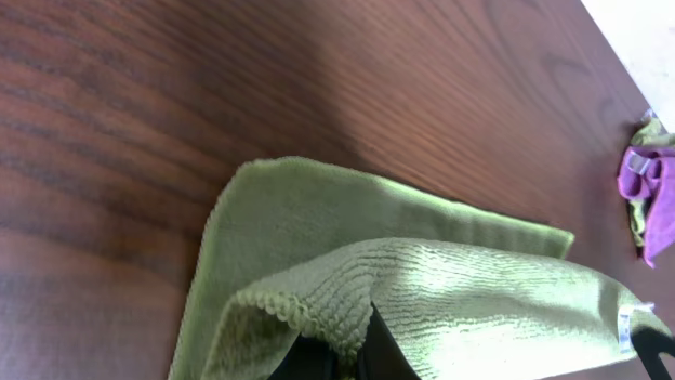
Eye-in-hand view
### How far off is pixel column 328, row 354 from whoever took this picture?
6.4 cm

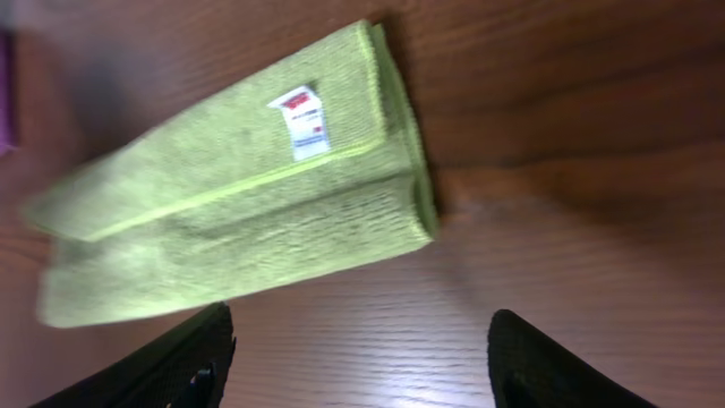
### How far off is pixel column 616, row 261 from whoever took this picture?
13.7 cm

